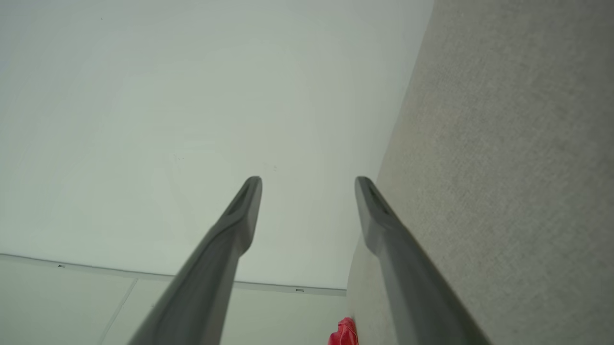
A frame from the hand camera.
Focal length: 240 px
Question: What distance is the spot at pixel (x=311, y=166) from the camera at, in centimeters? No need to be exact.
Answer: 70

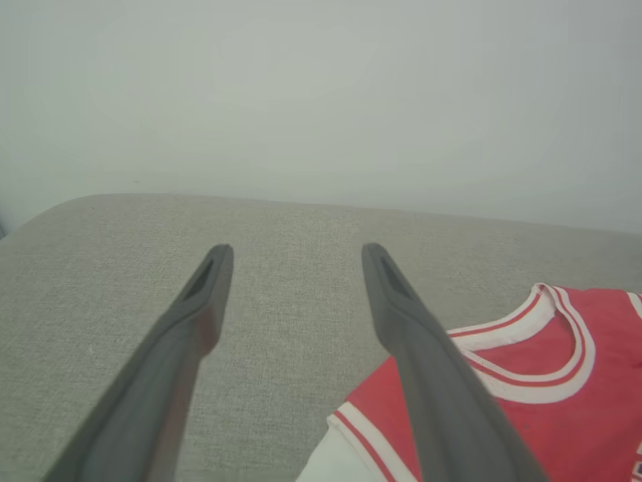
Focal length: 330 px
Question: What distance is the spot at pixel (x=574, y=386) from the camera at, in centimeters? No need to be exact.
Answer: 22

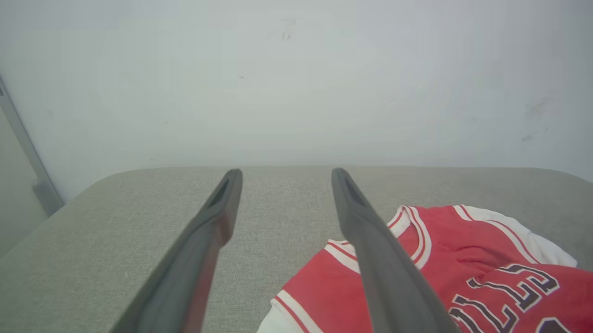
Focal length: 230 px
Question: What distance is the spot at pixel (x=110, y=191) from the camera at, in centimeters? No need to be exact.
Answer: 40

